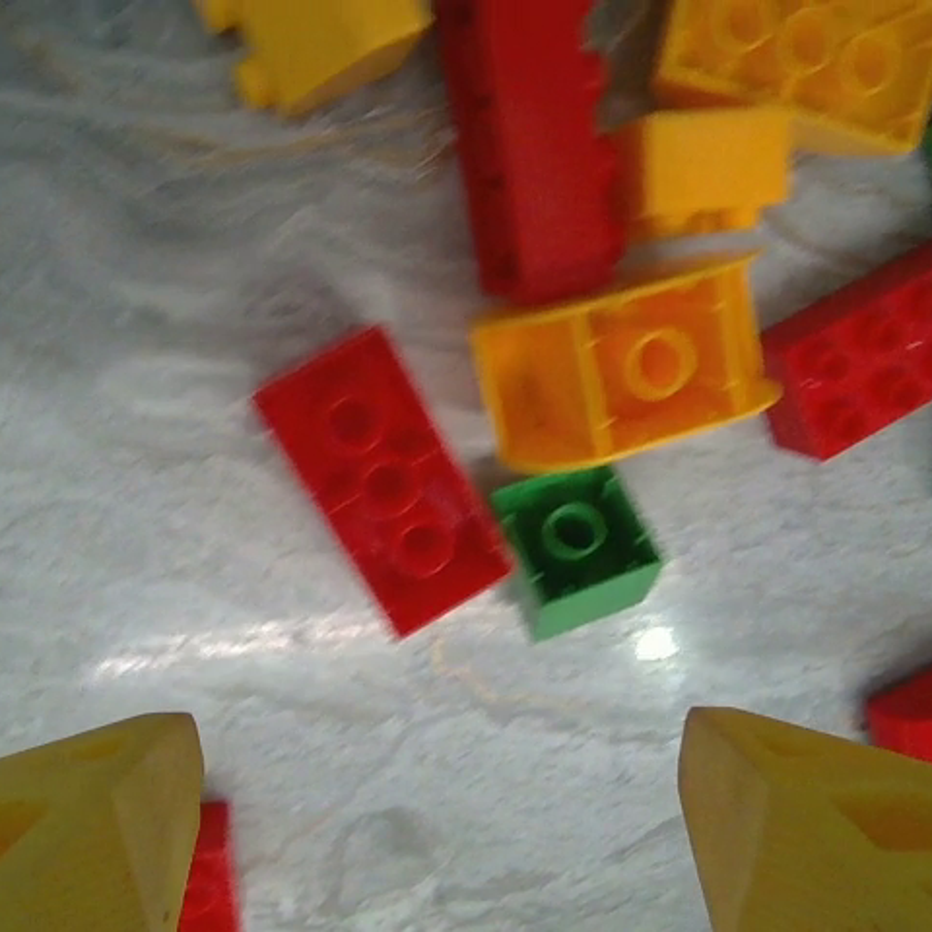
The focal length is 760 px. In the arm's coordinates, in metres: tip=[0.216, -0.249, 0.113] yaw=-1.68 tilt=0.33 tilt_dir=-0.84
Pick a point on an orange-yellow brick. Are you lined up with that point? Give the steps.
Orange-yellow brick: at (855, 66)
Spot straight below the gripper: (358, 560)
Gap right in the image ≈ 0.113 m
Gap up in the image ≈ 0.105 m
Image right, in the arm's axes = (cos(yaw), sin(yaw)) = (cos(-1.68), sin(-1.68)) = (-0.109, -0.994)
Image up, in the arm's axes = (-sin(yaw), cos(yaw)) = (0.994, -0.109)
Move = gap right · image right + gap up · image up = 0.113 · (-0.109, -0.994) + 0.105 · (0.994, -0.109) = (0.092, -0.124) m
Goal = tip + move = (0.216, -0.249) + (0.092, -0.124) = (0.308, -0.373) m
Length of the move = √(0.092² + (-0.124)²) = 0.154 m
Lined up (within 0.02 m)? 0.154 ≥ 0.02, so no
